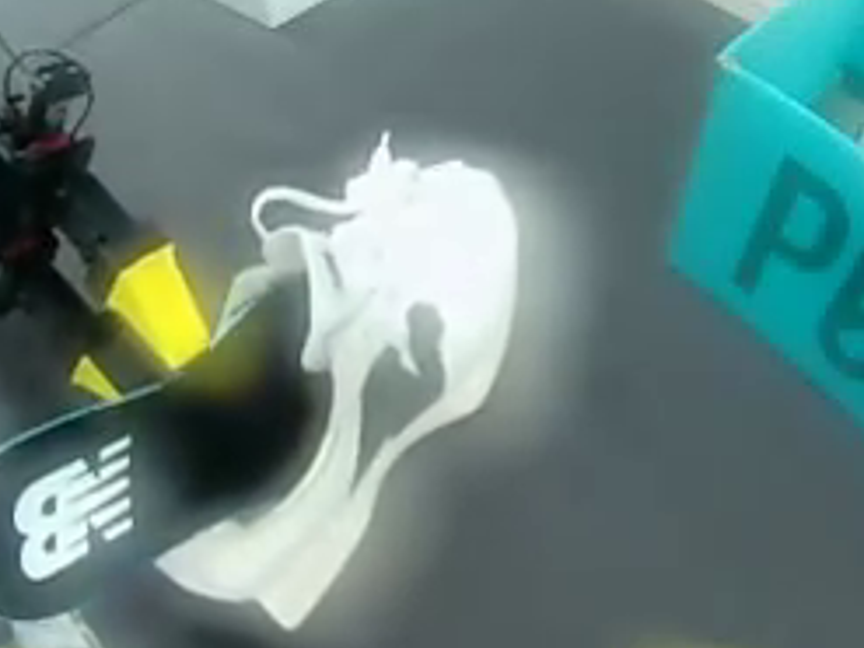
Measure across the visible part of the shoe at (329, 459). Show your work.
True span ≈ 25.2 cm
Edge pixels: (284, 624), (412, 161)
Span in pixels = √((412 - 284)² + (624 - 161)²) = 480 px
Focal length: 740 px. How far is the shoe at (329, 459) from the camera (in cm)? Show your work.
Distance = focal length · true span / span in pixels = 740 · 25.2 / 480 = 38.9 cm
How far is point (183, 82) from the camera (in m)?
0.580
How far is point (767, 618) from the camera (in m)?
0.329
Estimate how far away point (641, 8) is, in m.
0.557
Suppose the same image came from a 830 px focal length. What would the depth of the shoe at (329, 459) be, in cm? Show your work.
Distance = focal length · true span / span in pixels = 830 · 25.2 / 480 = 43.6 cm
